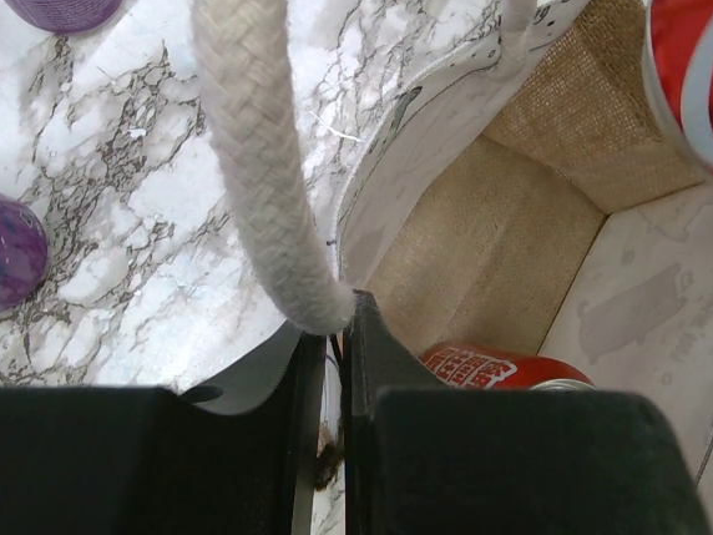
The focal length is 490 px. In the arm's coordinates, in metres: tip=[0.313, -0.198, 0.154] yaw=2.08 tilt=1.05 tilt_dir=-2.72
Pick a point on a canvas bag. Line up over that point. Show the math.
Canvas bag: pixel (469, 232)
Going straight down, the gripper lands at: (311, 315)
Error right in the picture ≈ 0.097 m
Error up in the picture ≈ 0.051 m
Picture right, in the arm's axes = (cos(yaw), sin(yaw)) = (cos(2.08), sin(2.08)) = (-0.487, 0.873)
Picture up, in the arm's axes = (-sin(yaw), cos(yaw)) = (-0.873, -0.487)
Move = error right × picture right + error up × picture up = 0.097 × (-0.487, 0.873) + 0.051 × (-0.873, -0.487) = (-0.092, 0.060) m
Target = tip + move = (0.313, -0.198) + (-0.092, 0.060) = (0.221, -0.138) m
Length of the move = √((-0.092)² + 0.060²) = 0.110 m
Lined up to begin with (within 0.02 m)? 0.110 ≥ 0.02, so no
